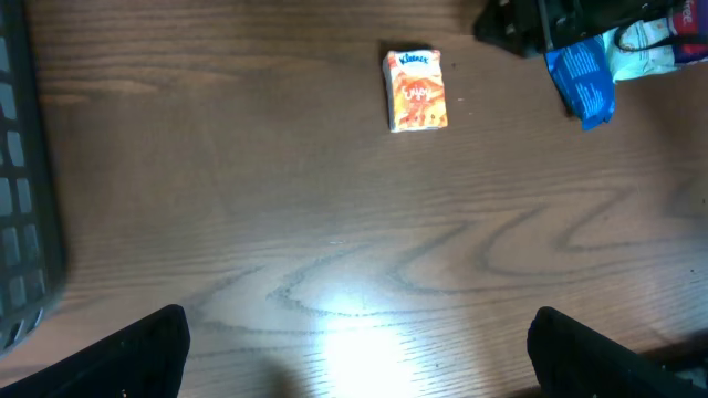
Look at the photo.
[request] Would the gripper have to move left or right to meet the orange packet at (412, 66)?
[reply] Right.
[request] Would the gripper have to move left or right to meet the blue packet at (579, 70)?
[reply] Right.
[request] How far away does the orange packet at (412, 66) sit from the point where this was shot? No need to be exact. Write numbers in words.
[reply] Thirty-four centimetres.
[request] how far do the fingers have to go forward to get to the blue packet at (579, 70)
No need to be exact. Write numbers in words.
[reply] Thirty-two centimetres.
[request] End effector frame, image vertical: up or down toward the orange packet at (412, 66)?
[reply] Up.
